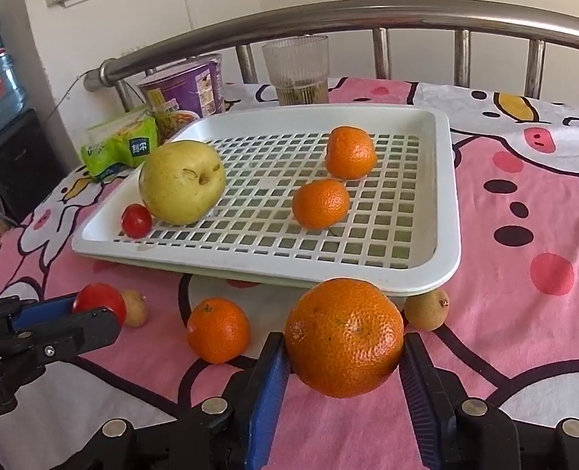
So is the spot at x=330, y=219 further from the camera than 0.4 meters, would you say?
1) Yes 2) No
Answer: 2) No
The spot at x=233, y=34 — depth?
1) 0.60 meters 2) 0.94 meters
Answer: 1) 0.60 meters
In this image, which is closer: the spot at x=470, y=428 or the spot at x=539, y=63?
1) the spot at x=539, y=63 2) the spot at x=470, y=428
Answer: 2) the spot at x=470, y=428
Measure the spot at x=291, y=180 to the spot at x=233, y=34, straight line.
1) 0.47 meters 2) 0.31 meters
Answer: 1) 0.47 meters
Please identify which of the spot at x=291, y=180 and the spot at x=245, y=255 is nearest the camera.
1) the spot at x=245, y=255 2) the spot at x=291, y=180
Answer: 1) the spot at x=245, y=255
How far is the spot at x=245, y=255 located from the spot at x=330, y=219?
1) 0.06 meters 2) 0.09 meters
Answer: 1) 0.06 meters
